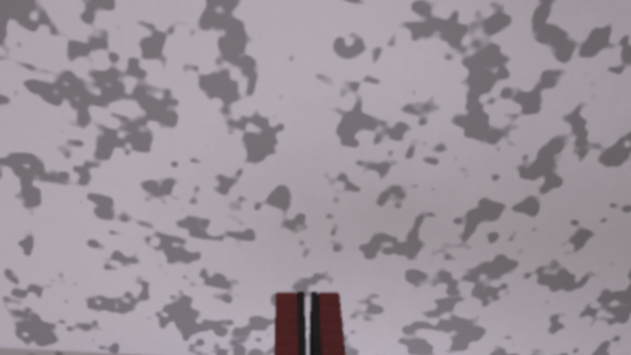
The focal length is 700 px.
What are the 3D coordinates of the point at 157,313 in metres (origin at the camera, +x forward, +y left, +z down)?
(0.173, 0.039, 0.034)

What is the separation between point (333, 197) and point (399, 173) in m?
0.016

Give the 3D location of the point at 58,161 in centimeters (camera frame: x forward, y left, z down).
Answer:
(15.0, 5.6, -0.4)

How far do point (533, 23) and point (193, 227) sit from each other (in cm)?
8.5

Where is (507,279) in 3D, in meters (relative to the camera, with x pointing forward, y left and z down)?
(0.173, -0.046, 0.025)

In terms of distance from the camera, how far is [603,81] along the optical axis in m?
0.148

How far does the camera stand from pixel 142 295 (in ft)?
0.557

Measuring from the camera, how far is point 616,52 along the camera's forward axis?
145 millimetres

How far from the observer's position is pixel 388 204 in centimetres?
16.0

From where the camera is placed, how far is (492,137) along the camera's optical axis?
15.3 cm

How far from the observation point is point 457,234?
165 millimetres

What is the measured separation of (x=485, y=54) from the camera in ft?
0.470

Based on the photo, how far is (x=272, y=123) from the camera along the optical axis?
0.148m

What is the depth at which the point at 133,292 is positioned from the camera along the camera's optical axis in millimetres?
169
